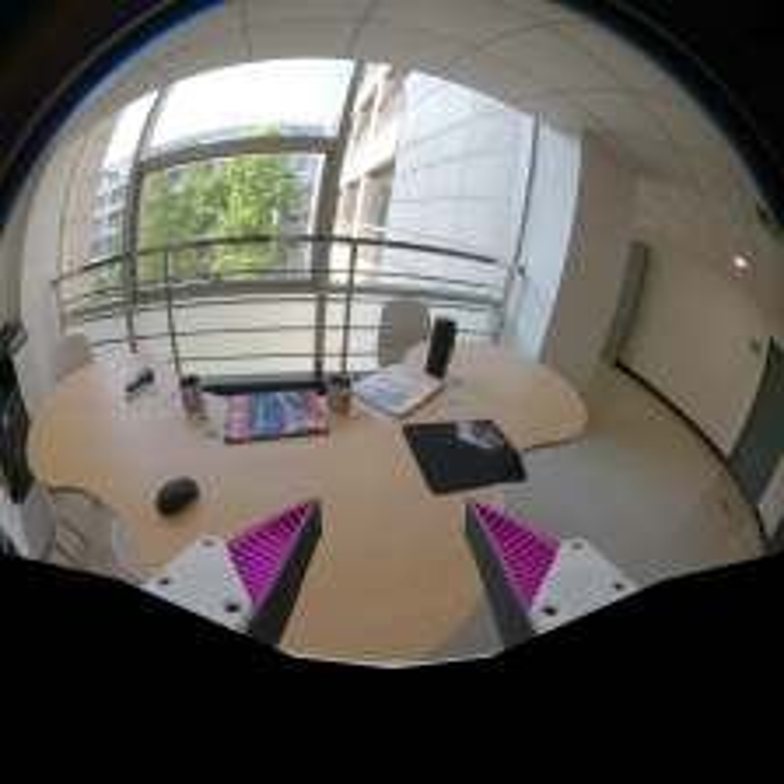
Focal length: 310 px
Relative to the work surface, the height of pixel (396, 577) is 0.0 inches.
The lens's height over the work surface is 19.9 inches.
